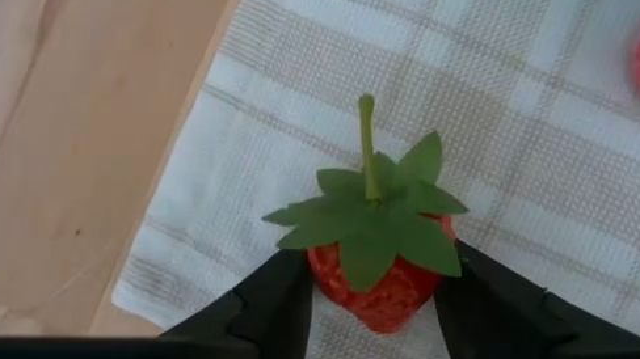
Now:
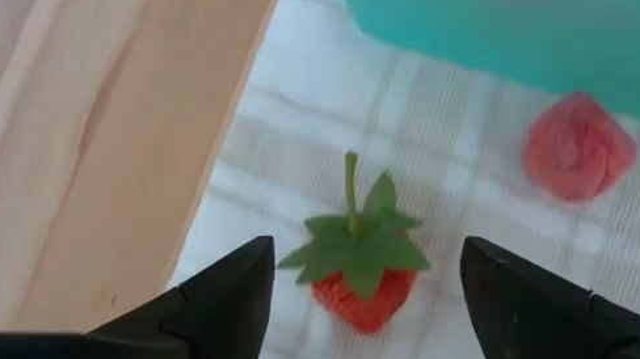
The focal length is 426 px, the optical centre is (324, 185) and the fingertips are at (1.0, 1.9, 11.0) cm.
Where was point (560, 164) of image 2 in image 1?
out of view
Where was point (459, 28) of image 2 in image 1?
out of view
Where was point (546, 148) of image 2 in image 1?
out of view
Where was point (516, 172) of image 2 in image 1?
[614, 82]
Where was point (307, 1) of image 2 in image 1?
out of view
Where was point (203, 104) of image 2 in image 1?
out of view
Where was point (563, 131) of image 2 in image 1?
out of view
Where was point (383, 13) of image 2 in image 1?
out of view
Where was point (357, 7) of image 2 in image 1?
out of view
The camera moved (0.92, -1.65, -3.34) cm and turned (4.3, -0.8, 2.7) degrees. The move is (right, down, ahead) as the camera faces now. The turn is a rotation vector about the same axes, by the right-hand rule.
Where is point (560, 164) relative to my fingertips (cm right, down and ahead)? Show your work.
Match in image 1: out of view, so can't triangulate
Depth by eye: about 12.0 cm
Right of the camera = (x - centre x) * depth / focal length = (560 - 324) * 12.0 / 426 = 6.6 cm
Down from the camera = (y - centre y) * depth / focal length = (164 - 185) * 12.0 / 426 = -0.6 cm
Offset = (right, down, depth) - fingertips = (6.6, -0.6, 12.0) - (1.0, 1.9, 11.0) = (5.6, -2.5, 1.0) cm
Between the fingers? no
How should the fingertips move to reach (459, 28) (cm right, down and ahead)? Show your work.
Match in image 1: out of view, so can't triangulate
Depth by eye: about 11.7 cm
Right of the camera = (x - centre x) * depth / focal length = (459 - 324) * 11.7 / 426 = 3.7 cm
Down from the camera = (y - centre y) * depth / focal length = (28 - 185) * 11.7 / 426 = -4.3 cm
Offset = (right, down, depth) - fingertips = (3.7, -4.3, 11.7) - (1.0, 1.9, 11.0) = (2.7, -6.2, 0.7) cm
Between the fingers? no
